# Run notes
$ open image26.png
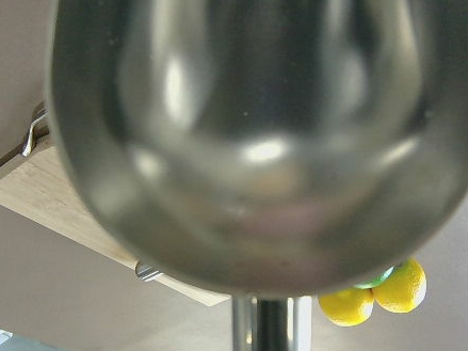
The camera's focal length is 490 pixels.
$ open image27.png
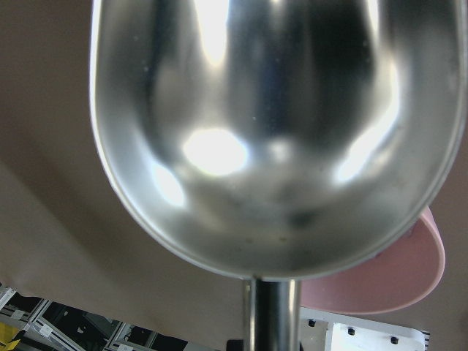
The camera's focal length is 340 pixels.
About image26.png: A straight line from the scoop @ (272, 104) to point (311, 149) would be 0.010 meters long.
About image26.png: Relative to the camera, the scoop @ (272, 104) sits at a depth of 0.081 meters.
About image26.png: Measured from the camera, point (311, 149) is 0.081 meters away.
